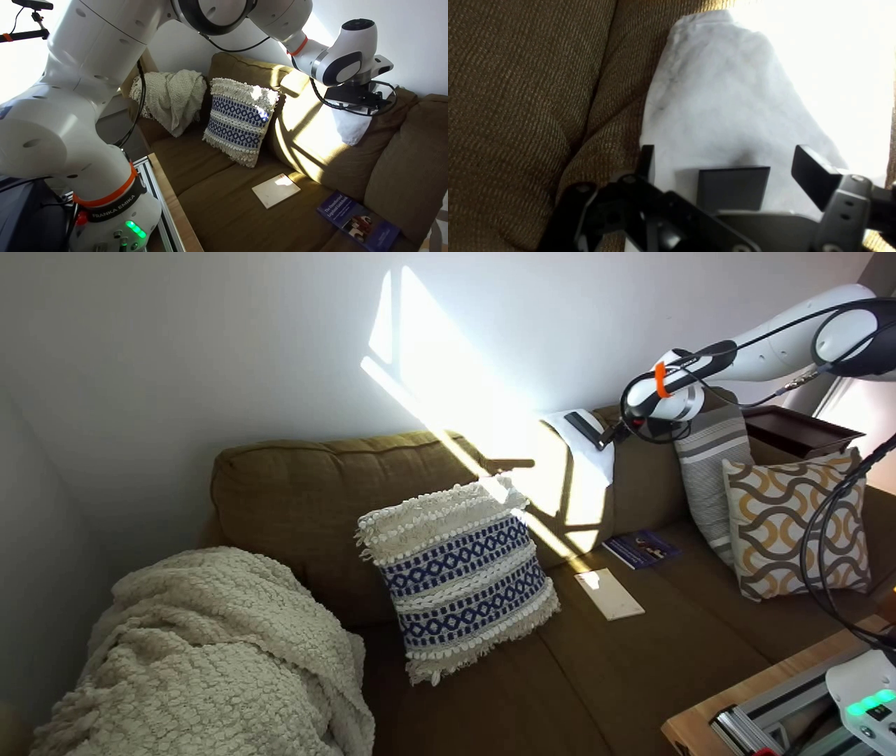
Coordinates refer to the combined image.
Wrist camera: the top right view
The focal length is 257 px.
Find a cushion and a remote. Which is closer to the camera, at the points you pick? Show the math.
Cushion: at (629, 76), depth: about 24.4 cm
Remote: at (732, 188), depth: about 18.2 cm
Compare the depths: 18.2 < 24.4
Closer: remote
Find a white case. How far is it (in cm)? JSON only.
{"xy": [714, 98], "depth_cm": 19.1}
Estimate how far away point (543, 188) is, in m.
0.223
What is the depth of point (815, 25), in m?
0.220
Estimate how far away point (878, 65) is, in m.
0.211
